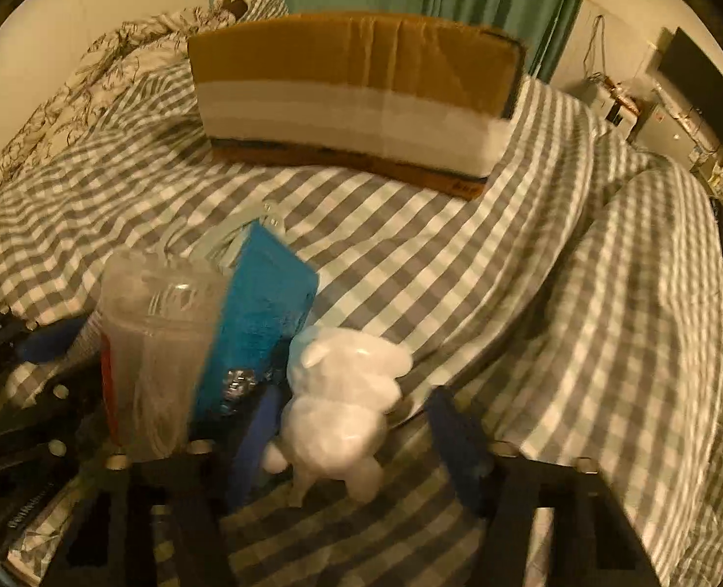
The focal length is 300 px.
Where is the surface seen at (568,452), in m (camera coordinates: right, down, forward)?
(0.083, 0.061, 0.086)

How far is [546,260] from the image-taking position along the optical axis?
0.561 ft

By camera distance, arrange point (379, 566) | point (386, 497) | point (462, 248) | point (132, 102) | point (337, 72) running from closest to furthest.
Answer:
point (379, 566) < point (386, 497) < point (337, 72) < point (462, 248) < point (132, 102)

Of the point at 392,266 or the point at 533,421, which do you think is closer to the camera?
the point at 533,421

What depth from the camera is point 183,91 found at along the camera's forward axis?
0.28 metres

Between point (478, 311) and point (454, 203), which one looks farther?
point (454, 203)

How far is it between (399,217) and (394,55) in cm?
9.7

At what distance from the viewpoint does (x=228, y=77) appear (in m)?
0.15

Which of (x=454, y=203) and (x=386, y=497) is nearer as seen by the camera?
(x=386, y=497)

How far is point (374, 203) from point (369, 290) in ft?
0.19

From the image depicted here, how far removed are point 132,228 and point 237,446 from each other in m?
0.15

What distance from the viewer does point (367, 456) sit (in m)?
0.10

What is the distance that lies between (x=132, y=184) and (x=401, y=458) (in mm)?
294

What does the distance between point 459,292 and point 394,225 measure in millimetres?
55

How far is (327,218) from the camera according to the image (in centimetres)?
17.3

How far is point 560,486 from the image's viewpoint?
55 mm

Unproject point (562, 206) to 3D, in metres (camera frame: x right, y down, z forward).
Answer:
(0.161, -0.072, 0.196)

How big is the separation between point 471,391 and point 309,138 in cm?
17.7

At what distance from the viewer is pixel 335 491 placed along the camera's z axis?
0.10 meters

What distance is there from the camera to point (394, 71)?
0.13 metres

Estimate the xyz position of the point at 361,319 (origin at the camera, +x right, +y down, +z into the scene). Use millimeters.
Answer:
(0, 13, 148)

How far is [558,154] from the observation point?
25.4cm

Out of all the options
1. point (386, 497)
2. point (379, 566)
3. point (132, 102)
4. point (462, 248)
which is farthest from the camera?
point (132, 102)
